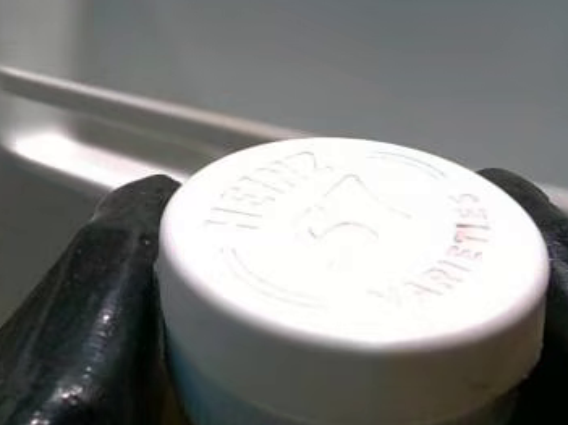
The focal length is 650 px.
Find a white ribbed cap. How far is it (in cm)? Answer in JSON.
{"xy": [351, 285], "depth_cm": 5.9}
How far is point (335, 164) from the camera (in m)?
0.077
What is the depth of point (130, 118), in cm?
33.5
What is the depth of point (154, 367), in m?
0.066
